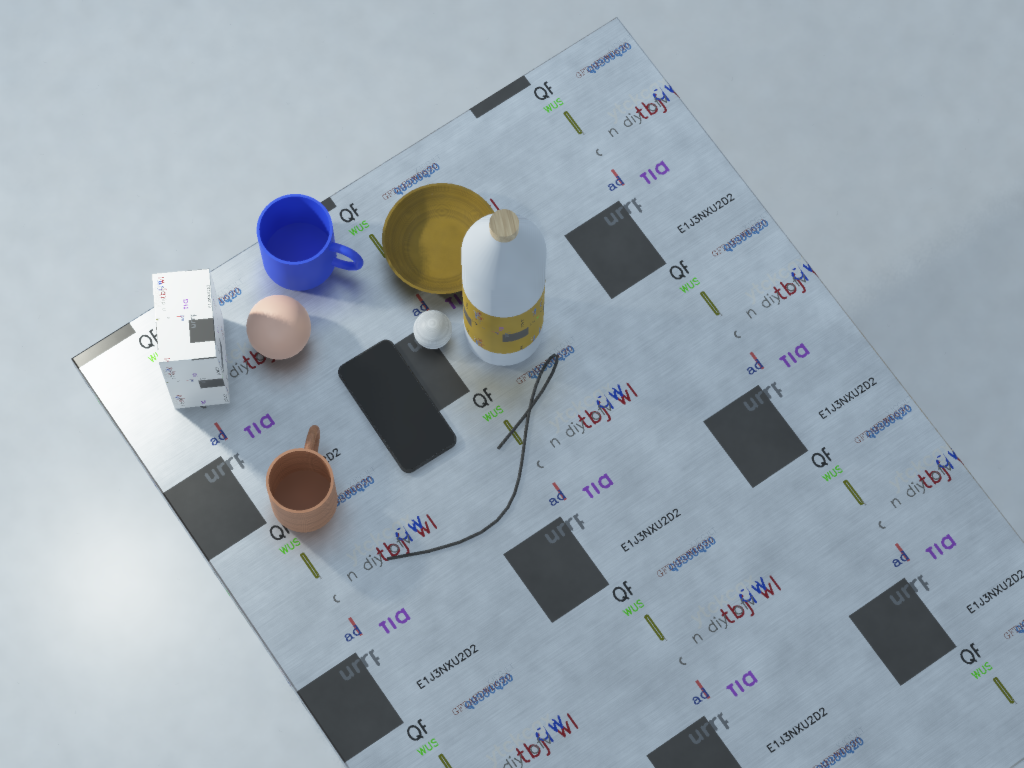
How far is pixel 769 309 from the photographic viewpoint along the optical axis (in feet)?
10.11

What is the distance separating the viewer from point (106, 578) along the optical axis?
11.821ft

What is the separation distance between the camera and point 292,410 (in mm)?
3040

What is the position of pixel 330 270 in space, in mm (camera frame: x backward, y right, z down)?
(-3081, -202, -127)

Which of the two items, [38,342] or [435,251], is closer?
[435,251]

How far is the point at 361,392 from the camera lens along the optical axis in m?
3.04

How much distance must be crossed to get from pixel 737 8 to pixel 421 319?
3.415 ft

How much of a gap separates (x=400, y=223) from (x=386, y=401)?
208 mm

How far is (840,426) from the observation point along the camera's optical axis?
9.963 feet

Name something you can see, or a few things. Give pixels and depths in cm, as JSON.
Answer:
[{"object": "bottle", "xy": [503, 287], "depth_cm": 283.4}, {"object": "ball", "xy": [278, 327], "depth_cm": 299.8}]

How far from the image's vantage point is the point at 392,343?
305.7 cm

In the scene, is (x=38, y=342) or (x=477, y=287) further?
(x=38, y=342)

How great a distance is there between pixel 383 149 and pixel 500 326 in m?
0.92

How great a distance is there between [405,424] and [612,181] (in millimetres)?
372

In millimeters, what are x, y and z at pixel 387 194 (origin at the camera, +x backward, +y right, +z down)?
(-3123, -141, -214)

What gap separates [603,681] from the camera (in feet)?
9.66

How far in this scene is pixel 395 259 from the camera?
3.08m

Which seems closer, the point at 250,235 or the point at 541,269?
the point at 541,269
